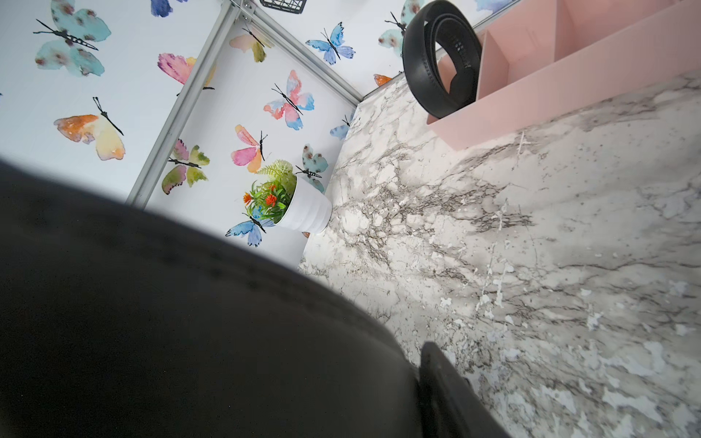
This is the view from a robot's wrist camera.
Operator: How far apart sideways are the gripper tips and the belt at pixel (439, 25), and in what direction? Measure in inches. Digits only. Positive means right.
Robot: 3.8
Operator: Vertically, in the gripper's view, how far is the belt from the jaws' center line? Measure in inches. Digits only. Count down as positive.
Robot: -5.8
Operator: How far away along the pointing direction is the belt from the gripper fingertips? Measure in inches. Digits only.
Robot: 11.1
